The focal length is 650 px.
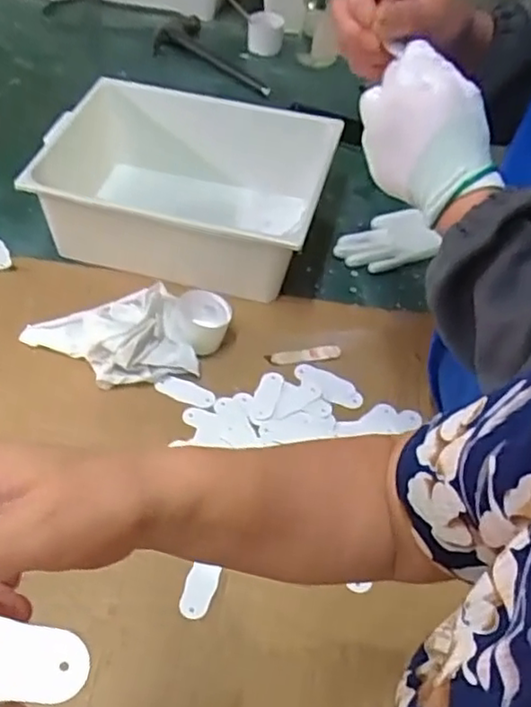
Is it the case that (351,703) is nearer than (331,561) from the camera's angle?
No

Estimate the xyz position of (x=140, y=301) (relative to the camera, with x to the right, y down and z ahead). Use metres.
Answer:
(-0.160, -0.059, 0.832)

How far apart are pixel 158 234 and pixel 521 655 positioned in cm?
68.3

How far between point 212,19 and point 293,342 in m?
0.89

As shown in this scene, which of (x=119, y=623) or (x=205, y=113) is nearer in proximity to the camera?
(x=119, y=623)

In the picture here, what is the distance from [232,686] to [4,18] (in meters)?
1.39

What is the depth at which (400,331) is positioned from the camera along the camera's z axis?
878mm

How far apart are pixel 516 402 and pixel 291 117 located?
782mm

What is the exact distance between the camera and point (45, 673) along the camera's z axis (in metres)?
0.21

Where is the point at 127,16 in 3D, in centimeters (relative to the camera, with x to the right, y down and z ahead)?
(-29.8, -68.4, 148.3)

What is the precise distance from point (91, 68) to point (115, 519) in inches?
48.05

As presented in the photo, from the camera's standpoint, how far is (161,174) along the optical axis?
105.3 cm

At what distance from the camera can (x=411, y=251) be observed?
38.36 inches

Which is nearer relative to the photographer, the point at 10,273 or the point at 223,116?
the point at 10,273

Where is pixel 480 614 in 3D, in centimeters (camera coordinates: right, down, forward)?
(9.4, 11.6, 28.1)

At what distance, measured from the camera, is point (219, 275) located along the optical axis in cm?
87.2

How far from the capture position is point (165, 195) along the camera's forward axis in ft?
3.42

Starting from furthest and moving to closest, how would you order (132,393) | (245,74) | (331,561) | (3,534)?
(245,74) > (132,393) > (331,561) > (3,534)

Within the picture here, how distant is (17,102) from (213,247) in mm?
576

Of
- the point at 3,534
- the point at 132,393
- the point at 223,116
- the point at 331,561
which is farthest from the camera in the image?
the point at 223,116

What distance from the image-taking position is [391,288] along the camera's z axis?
37.45 inches

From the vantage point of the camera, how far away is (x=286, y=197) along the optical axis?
1040 mm

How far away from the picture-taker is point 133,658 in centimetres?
53.7
